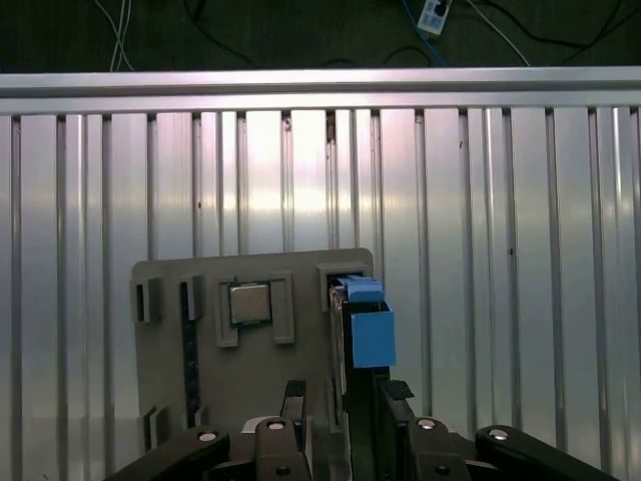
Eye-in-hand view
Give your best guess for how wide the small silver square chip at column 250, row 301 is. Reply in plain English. Approximately 3.3 cm.
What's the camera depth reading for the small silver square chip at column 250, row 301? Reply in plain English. Approximately 33.2 cm.
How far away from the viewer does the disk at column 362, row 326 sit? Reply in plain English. The depth is 19.1 cm.
